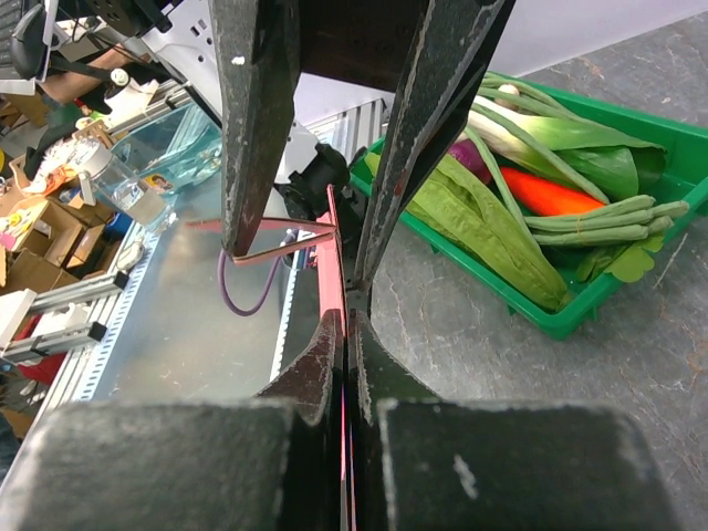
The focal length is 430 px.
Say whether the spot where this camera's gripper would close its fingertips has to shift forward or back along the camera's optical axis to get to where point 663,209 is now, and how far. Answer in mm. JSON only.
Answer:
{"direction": "forward", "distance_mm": 198}

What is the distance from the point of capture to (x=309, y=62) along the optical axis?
144 mm

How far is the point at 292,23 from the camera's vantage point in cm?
12.4

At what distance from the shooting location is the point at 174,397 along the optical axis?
58.7cm

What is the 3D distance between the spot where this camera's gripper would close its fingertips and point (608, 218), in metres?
0.324

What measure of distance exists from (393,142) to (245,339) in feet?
1.728

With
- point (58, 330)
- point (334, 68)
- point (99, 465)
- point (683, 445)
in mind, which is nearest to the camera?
point (99, 465)

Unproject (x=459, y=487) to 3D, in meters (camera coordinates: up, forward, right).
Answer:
(-0.015, 0.030, 0.008)

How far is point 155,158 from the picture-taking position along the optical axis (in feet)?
3.908

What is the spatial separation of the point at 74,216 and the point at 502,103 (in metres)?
2.848

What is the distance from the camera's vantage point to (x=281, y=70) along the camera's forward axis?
12.1 centimetres

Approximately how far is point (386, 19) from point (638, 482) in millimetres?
129

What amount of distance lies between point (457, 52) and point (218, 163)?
87.6 centimetres

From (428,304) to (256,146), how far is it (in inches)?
16.04

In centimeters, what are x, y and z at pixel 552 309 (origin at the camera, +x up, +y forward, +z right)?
(-4.0, 39.6, 18.4)

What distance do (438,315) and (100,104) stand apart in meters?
1.380

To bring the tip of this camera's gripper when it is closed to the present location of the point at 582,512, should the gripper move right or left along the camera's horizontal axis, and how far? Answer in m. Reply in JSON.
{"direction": "right", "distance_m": 0.018}

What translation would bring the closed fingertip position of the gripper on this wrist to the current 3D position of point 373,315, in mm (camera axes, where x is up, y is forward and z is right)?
(-42, 374, 28)

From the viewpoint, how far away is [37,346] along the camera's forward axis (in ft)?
2.517

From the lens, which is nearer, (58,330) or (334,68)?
(334,68)

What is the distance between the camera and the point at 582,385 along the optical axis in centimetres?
38.0

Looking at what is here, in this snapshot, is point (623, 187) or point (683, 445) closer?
point (683, 445)

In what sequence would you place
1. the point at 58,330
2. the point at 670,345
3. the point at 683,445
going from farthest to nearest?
the point at 58,330, the point at 670,345, the point at 683,445

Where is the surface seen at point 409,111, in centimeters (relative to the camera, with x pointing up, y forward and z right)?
(3.7, 10.4, 1.4)

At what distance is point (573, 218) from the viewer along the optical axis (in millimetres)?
407

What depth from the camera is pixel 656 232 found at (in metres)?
0.351

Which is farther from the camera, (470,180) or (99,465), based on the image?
(470,180)
